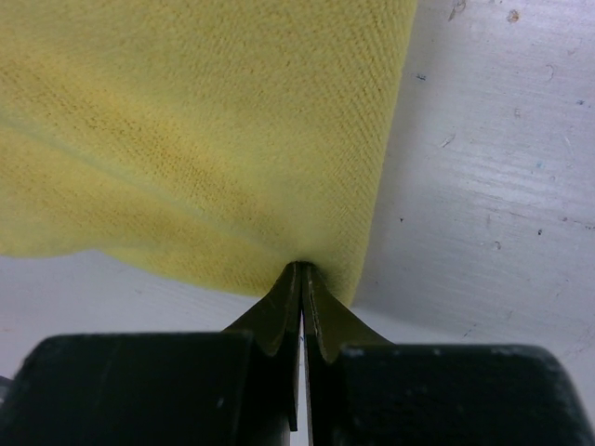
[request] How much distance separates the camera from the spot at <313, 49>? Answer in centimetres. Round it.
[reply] about 11 centimetres
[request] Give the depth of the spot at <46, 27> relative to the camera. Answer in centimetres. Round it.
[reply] about 12 centimetres
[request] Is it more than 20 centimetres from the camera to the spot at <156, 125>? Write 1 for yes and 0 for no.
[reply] 0
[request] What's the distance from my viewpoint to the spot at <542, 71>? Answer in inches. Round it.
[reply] about 4 inches
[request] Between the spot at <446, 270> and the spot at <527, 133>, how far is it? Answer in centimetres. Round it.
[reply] about 6 centimetres
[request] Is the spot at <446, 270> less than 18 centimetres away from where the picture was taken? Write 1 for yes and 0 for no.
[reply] 1
